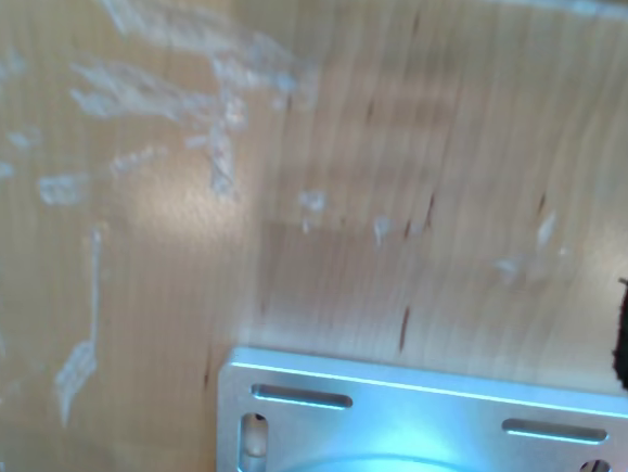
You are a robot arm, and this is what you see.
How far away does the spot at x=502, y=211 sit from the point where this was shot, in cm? Estimated at 17.4 cm.
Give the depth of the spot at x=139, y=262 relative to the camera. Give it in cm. The spot at x=139, y=262 sits about 19.2 cm away.
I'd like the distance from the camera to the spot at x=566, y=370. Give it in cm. Estimated at 19.6 cm.
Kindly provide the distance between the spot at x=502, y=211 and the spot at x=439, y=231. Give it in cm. It comes to 1.7 cm.
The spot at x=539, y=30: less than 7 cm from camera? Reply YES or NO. NO
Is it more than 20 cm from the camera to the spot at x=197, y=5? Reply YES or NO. NO
